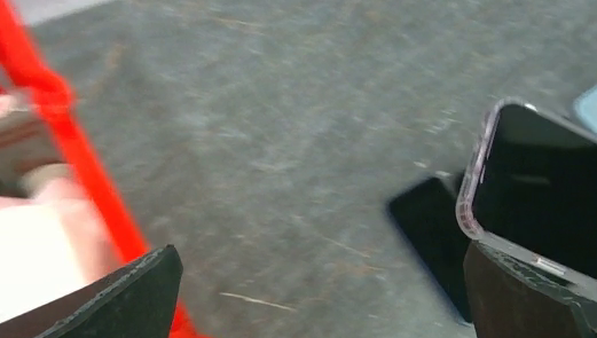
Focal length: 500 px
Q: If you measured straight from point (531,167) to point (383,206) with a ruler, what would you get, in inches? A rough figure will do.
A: ~11 inches.
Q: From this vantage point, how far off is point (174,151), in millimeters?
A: ~525 millimeters.
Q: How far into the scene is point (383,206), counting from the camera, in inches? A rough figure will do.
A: ~20 inches.
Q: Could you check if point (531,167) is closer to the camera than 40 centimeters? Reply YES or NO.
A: YES.
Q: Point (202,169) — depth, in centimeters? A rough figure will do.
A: ~52 centimeters.
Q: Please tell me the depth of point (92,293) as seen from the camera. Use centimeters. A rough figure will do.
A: ~10 centimeters.
